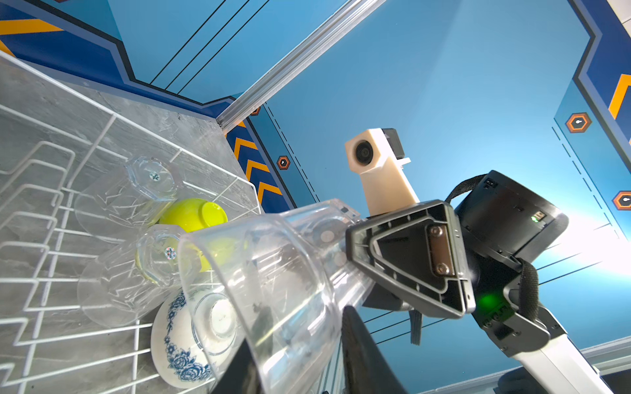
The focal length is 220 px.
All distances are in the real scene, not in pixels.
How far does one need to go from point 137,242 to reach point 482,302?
34.4cm

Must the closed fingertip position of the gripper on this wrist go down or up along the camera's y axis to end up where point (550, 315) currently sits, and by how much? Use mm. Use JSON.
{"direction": "down", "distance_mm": 57}

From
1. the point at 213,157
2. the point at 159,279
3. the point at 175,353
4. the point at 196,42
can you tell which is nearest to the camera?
the point at 159,279

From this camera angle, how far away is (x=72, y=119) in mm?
329

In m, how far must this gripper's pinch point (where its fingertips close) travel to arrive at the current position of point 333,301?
0.015

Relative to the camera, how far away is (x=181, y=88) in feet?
1.803

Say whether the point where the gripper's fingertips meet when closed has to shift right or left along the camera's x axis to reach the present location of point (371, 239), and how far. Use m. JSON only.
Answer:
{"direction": "right", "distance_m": 0.034}

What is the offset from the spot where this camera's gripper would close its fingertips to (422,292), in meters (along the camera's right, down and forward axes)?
(0.067, 0.003, 0.033)

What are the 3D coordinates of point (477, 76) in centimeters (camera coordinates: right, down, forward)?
(42.8, -27.5, 55.5)

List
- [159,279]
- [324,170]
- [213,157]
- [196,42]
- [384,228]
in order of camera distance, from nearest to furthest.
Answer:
1. [384,228]
2. [159,279]
3. [196,42]
4. [213,157]
5. [324,170]

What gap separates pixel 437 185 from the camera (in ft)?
1.981

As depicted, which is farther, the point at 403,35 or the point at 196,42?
the point at 403,35

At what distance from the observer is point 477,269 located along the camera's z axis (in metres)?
0.217

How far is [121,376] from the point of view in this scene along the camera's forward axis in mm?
244

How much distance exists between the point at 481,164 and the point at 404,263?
585 millimetres

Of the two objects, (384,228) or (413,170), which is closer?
(384,228)

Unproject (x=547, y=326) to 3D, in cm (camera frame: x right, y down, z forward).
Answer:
(22.3, 11.6, 20.5)

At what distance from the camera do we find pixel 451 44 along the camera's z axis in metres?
0.564

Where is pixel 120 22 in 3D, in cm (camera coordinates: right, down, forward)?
(-30.4, -26.0, 35.9)

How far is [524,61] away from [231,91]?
75.8cm

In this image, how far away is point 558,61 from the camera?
51.0 centimetres

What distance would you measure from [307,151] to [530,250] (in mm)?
571

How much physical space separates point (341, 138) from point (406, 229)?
1.801ft

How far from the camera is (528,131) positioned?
537 mm

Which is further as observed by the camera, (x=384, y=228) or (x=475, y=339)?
(x=475, y=339)

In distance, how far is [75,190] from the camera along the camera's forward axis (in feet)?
0.953

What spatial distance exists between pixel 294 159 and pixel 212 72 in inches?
12.34
